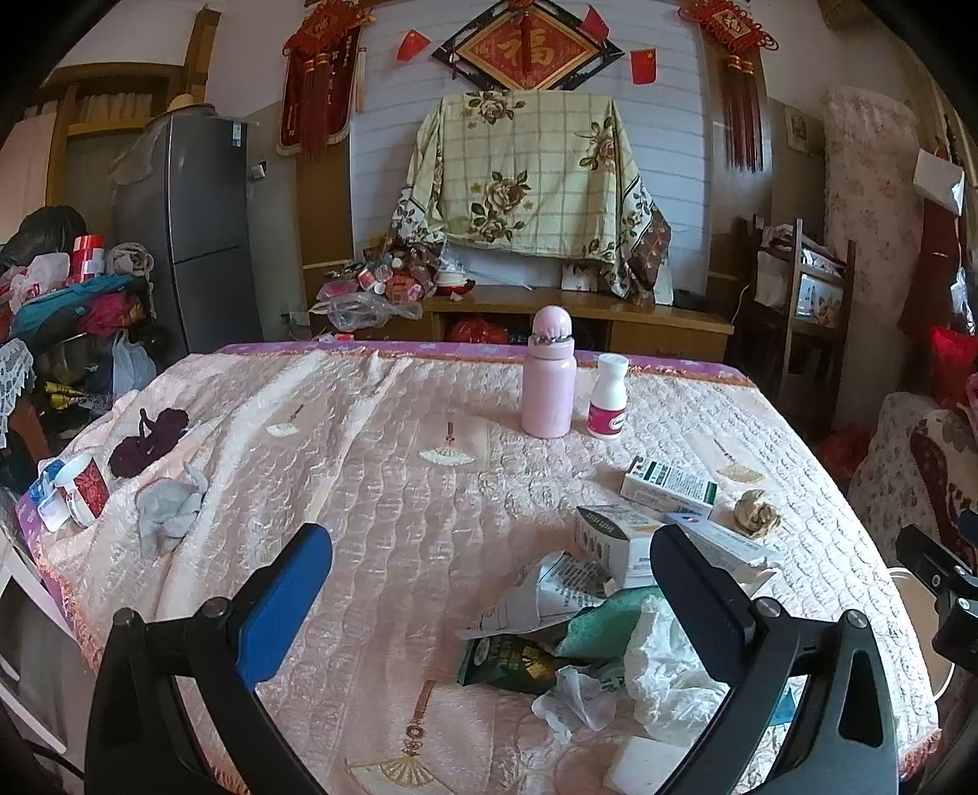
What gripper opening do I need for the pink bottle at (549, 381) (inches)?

My estimate is 2.7 inches.

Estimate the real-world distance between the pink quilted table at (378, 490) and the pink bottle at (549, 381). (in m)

Around 0.239 metres.

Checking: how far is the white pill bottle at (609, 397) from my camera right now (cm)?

The depth is 46.5 centimetres.

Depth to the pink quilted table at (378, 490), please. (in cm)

That's 40.4 centimetres.

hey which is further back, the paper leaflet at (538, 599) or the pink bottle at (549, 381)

The pink bottle is the more distant one.

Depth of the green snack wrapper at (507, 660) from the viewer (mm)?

211 millimetres from the camera.

